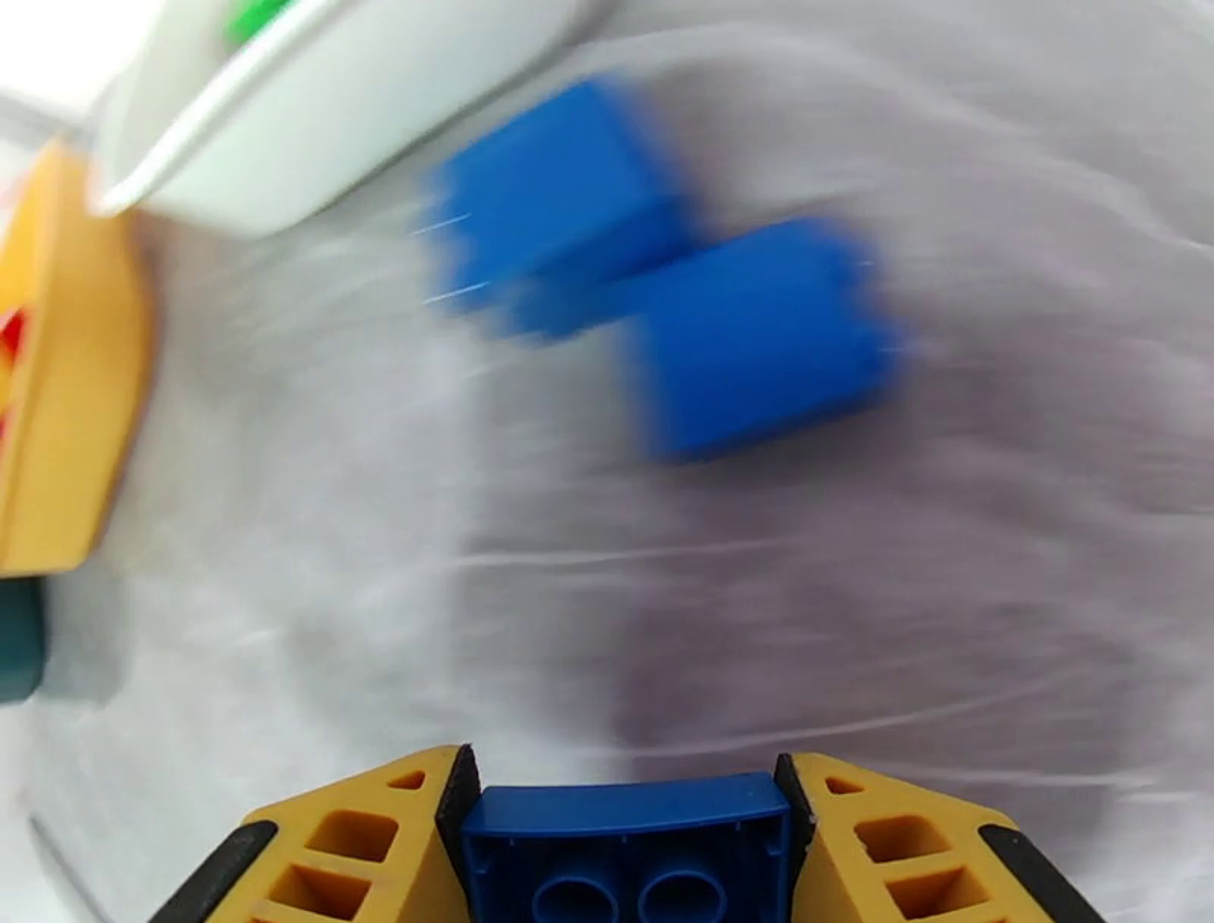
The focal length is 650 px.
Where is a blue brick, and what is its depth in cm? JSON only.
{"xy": [756, 337], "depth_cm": 9.8}
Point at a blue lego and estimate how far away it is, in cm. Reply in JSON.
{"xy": [692, 850], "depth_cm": 7.1}
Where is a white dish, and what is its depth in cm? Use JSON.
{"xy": [242, 141], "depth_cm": 11.1}
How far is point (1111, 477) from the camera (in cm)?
8.7
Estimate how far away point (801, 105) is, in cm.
11.4
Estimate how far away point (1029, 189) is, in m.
0.095
